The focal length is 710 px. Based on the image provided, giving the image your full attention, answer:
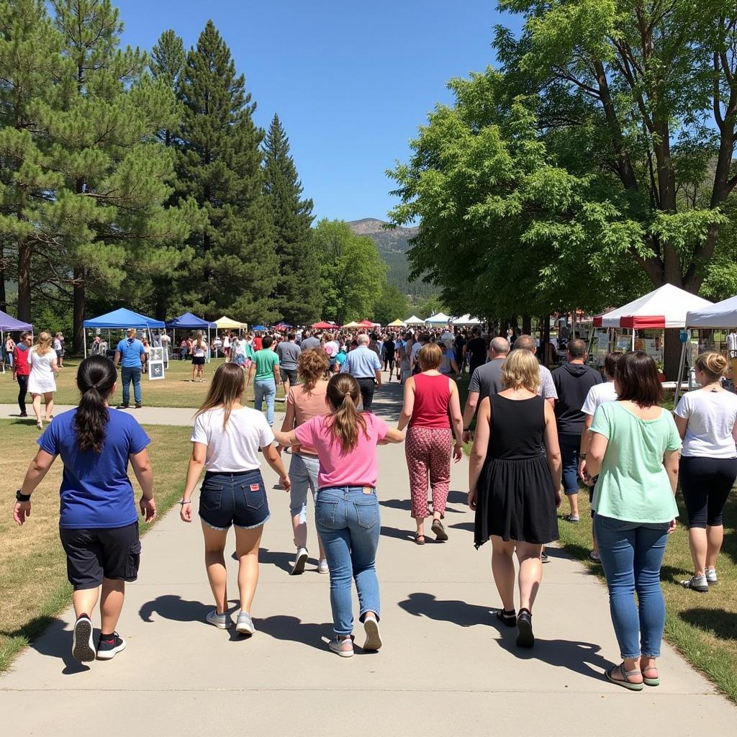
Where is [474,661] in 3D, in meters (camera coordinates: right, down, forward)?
(0.59, 1.62, 3.92)

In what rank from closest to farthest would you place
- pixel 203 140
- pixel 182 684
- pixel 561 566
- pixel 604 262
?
pixel 182 684 → pixel 561 566 → pixel 604 262 → pixel 203 140

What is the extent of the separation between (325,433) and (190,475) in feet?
2.86

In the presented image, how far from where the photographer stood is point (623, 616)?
11.9 feet

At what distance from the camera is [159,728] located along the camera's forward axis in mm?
3166

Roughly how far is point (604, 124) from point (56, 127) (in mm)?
26039

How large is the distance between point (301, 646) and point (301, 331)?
135 ft

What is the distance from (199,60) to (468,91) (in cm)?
3705

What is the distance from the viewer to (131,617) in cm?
455

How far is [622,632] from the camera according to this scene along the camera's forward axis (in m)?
3.63

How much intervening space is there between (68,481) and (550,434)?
9.02ft

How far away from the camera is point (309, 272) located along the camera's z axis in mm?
66125

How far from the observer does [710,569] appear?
525 cm

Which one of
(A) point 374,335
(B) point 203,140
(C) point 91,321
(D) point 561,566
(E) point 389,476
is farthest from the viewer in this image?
(B) point 203,140

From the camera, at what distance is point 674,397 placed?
1532 centimetres

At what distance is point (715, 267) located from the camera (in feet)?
55.4

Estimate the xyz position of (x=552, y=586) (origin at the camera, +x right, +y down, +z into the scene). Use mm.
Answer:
(1348, 1596, 5172)

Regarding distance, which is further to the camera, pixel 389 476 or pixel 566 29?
pixel 566 29

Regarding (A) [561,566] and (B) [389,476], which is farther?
(B) [389,476]

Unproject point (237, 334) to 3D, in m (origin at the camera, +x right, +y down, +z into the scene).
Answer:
(-9.83, -2.57, 53.09)

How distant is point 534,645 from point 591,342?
23.3m

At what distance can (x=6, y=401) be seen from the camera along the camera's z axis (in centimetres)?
1791

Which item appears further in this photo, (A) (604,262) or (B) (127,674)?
(A) (604,262)
